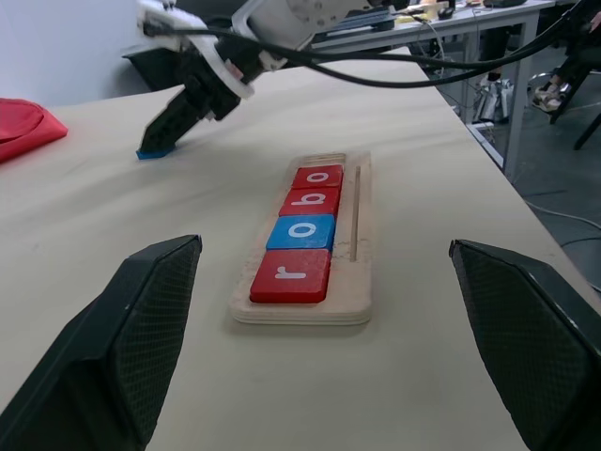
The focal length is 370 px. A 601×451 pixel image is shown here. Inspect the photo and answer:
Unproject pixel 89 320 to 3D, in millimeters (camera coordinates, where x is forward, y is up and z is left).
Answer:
(60, -16, 35)

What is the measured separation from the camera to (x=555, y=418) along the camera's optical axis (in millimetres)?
62

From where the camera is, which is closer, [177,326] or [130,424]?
[130,424]

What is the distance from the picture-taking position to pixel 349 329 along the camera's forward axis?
138 millimetres

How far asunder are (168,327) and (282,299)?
71 mm

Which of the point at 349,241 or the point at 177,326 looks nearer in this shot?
the point at 177,326

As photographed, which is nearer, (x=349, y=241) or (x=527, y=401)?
(x=527, y=401)

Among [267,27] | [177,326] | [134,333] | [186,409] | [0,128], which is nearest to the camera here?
[134,333]

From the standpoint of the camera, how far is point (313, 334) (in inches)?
5.46

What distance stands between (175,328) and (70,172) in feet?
1.127

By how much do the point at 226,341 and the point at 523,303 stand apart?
4.16 inches

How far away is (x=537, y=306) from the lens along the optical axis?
66mm

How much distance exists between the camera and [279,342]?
0.138 meters

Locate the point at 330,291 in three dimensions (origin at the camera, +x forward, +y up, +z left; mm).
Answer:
(146, -25, -12)

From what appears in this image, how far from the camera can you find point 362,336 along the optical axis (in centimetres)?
13.4

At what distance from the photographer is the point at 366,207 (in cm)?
19.5

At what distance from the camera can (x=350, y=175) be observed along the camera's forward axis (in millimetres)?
231

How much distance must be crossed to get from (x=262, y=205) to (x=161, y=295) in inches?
6.38

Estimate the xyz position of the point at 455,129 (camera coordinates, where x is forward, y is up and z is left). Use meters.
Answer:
(0.283, 0.076, -0.121)

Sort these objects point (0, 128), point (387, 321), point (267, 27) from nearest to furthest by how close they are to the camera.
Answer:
1. point (387, 321)
2. point (267, 27)
3. point (0, 128)

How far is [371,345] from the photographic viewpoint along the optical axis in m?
0.130

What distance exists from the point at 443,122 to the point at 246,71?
0.165 m

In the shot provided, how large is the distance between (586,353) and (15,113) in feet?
1.955
